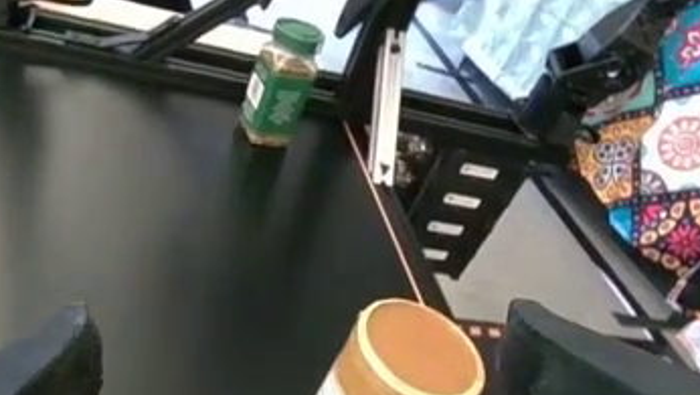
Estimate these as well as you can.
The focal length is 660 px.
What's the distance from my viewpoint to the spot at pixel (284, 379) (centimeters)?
around 39.1 cm

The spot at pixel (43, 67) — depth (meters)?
around 0.572 m

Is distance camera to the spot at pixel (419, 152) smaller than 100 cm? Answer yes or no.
yes

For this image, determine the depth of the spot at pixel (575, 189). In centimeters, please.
around 278.3 cm

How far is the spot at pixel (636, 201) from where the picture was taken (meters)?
around 2.462 m

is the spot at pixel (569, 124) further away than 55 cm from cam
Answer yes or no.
yes

